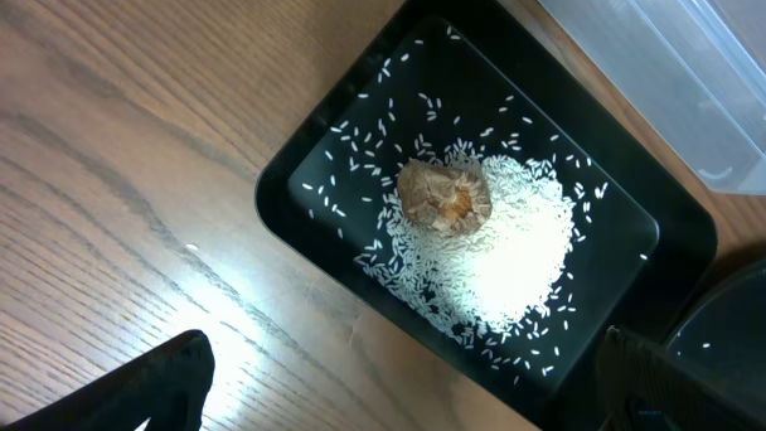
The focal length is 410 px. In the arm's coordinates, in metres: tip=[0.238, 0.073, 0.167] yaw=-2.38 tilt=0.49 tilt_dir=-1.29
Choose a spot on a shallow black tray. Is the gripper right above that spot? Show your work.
Shallow black tray: pixel (485, 66)
Spot straight below the gripper: (340, 250)
Offset right in the picture ≈ 0.098 m
Offset up in the picture ≈ 0.125 m
Picture right, in the arm's axes = (cos(yaw), sin(yaw)) = (cos(-2.38), sin(-2.38)) = (-0.724, -0.690)
Picture up, in the arm's axes = (-sin(yaw), cos(yaw)) = (0.690, -0.724)
Move = offset right × picture right + offset up × picture up = 0.098 × (-0.724, -0.690) + 0.125 × (0.690, -0.724) = (0.015, -0.158) m
Goal = tip + move = (0.238, 0.073) + (0.015, -0.158) = (0.253, -0.085) m
Length of the move = √(0.015² + (-0.158)²) = 0.159 m
Lined up (within 0.02 m)? 0.159 ≥ 0.02, so no
